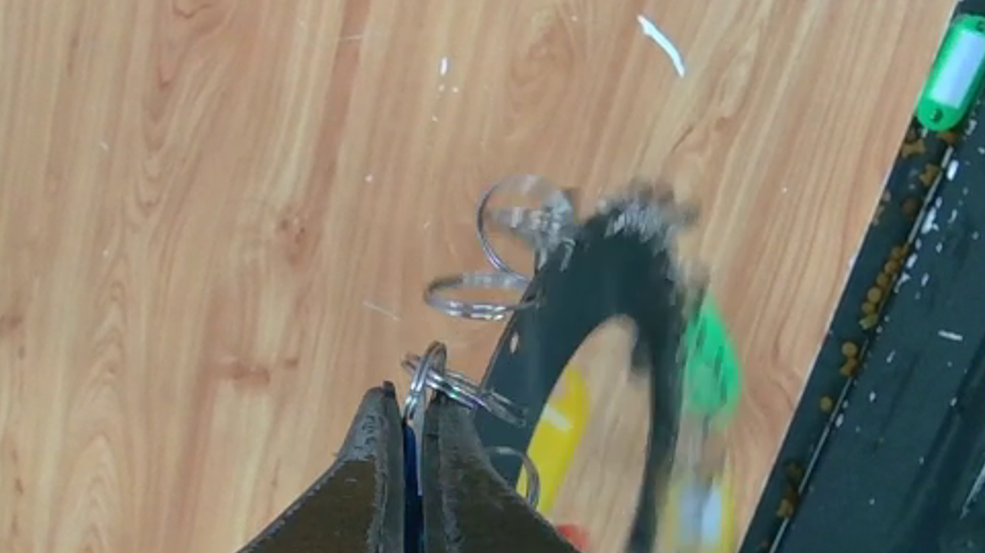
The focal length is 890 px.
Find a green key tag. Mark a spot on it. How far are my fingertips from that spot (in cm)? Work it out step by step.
Where the fingertips would meet: pixel (416, 401), depth ≈ 14.9 cm
Green key tag: pixel (707, 369), depth ≈ 42.3 cm
Forward = object depth - fingertip depth = 42.3 - 14.9 = 27.4 cm
Right of the fingertips ≈ 13.6 cm
Down from the fingertips ≈ 1.7 cm
Total distance = √(forward² + right² + down²) = √(27.4² + 13.6² + 1.7²) = 30.6 cm
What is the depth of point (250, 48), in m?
0.481
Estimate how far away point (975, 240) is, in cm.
37.4
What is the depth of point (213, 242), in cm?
51.2
